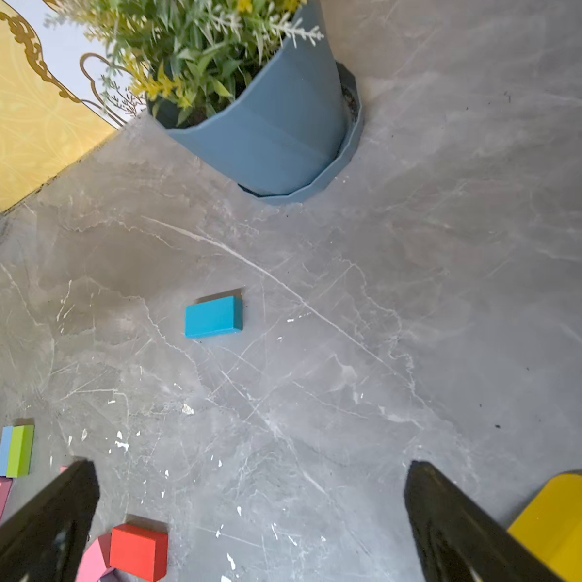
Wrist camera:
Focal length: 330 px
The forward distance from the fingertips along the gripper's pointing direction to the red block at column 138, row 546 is 10.6 centimeters.
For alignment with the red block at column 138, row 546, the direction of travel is left.
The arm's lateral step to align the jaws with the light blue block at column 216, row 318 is 2.8 centimeters to the left.
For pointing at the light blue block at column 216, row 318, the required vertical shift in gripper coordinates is down.
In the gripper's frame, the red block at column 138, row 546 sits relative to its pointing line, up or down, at 23.6 centimeters down.
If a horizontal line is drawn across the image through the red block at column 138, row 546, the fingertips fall above it.
